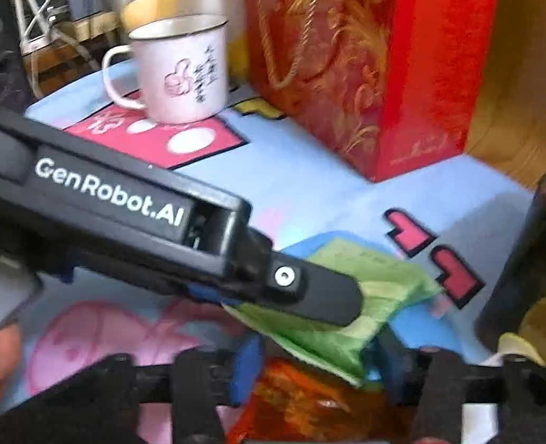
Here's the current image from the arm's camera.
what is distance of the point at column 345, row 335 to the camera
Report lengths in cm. about 11.9 cm
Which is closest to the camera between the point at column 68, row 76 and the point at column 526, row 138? the point at column 526, row 138
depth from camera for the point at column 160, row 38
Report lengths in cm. about 28.3 cm
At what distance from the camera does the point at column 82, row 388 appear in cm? about 7.3 cm
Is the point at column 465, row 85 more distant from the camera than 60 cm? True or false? false
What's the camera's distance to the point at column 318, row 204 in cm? about 23.9 cm
